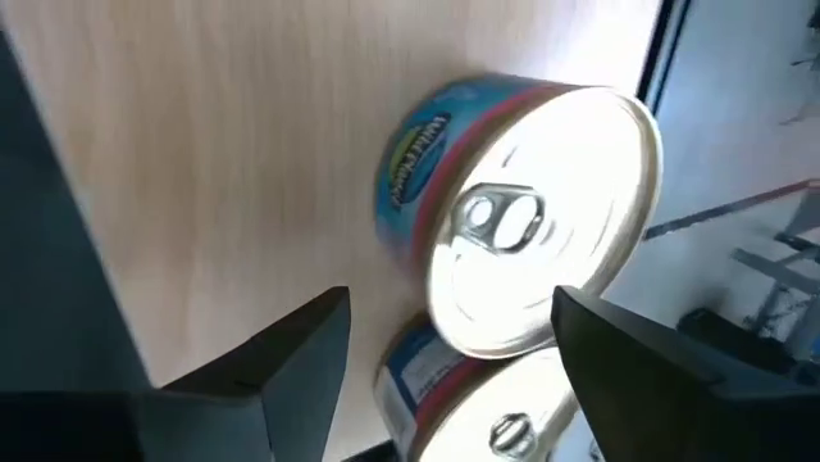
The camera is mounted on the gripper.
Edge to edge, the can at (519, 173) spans 0.076 m.
